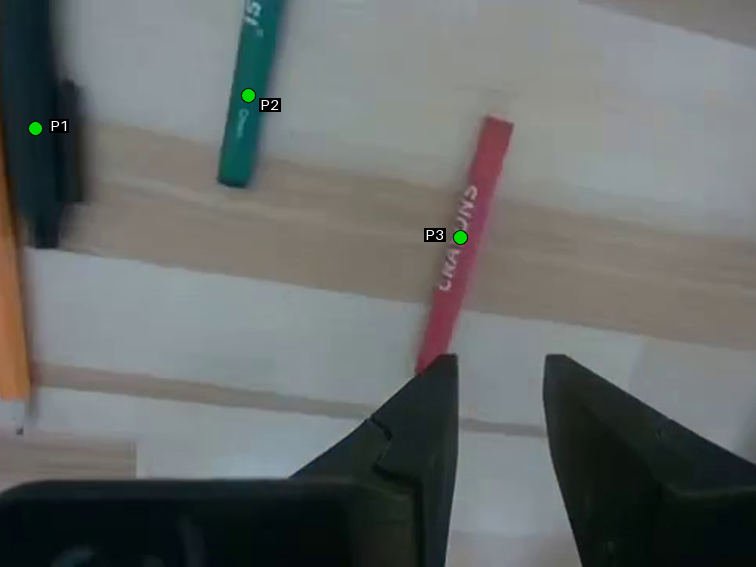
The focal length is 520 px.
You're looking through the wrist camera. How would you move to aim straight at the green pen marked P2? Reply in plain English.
Aiming the tool tip at the green pen marked P2 without moving forward requires 6.1 cm to the left and 5.6 cm up.

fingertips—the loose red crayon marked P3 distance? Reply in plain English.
The gap from the gripper tips to the loose red crayon marked P3 is around 5.3 cm.

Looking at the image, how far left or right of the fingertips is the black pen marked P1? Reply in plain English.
The horizontal offset in the image from the tool tip to the black pen marked P1 is 11.0 cm to the left.

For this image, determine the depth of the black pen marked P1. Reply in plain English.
Looking through the camera, the black pen marked P1 is about 12.1 cm away.

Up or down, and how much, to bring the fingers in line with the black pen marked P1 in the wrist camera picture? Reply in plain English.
The TCP, moving up or down in the tool frame to center on the black pen marked P1, needs to go 4.9 cm up.

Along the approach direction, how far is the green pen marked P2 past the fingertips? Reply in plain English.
The axial distance from the jaws to the green pen marked P2 is 3.8 cm.

